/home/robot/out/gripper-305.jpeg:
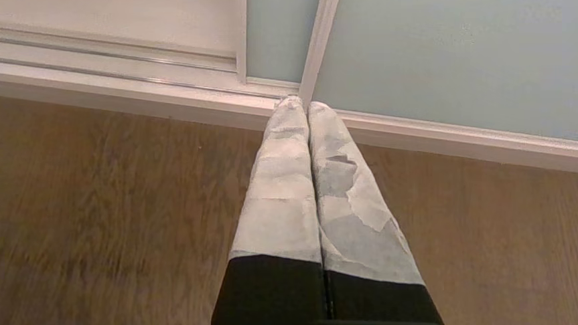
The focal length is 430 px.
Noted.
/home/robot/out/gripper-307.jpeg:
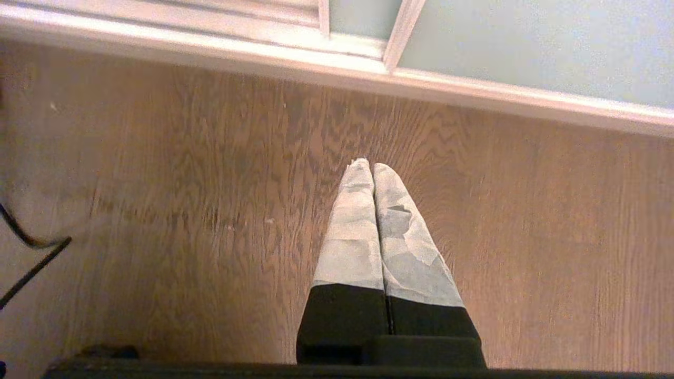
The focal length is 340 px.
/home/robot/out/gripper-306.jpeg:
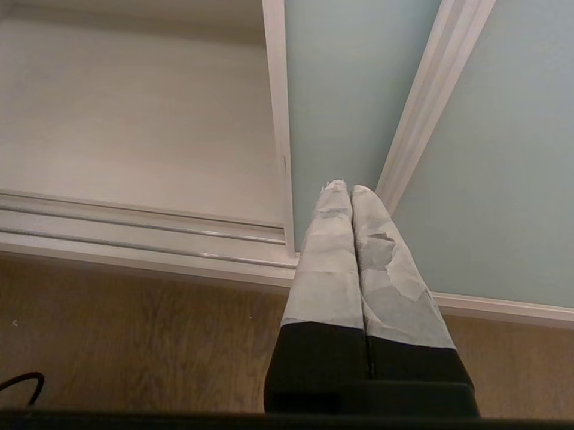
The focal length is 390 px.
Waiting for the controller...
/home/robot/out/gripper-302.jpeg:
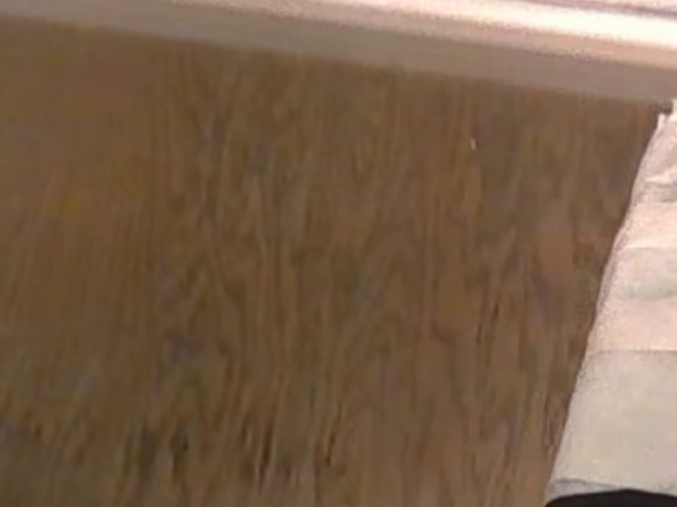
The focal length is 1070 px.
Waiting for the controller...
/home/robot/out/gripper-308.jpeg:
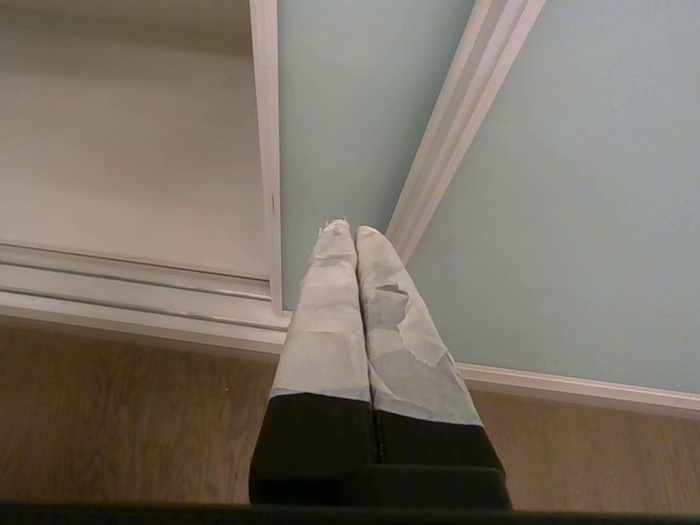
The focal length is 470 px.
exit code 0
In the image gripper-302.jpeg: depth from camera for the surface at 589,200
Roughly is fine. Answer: 71 cm
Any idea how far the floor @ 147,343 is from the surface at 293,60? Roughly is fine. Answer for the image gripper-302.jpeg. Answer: 22 cm
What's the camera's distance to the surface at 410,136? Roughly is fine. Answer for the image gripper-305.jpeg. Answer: 77 cm
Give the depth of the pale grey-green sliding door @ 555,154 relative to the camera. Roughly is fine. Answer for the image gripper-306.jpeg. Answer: 30 cm
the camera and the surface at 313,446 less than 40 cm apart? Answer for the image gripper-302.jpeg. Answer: nope
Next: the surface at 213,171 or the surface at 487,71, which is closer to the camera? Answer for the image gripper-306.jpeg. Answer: the surface at 487,71
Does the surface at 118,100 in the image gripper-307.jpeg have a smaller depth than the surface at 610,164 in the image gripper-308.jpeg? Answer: nope
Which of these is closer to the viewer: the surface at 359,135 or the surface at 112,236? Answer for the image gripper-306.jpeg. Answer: the surface at 359,135
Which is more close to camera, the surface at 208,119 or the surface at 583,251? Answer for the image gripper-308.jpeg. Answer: the surface at 583,251
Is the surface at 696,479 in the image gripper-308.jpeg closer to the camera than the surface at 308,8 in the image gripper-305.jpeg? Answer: nope
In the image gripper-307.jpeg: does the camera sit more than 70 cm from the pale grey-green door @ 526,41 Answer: nope
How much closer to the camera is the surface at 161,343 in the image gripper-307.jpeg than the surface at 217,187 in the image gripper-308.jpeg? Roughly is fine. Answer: 12 cm
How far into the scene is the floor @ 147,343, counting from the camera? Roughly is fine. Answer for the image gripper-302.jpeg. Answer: 75 cm
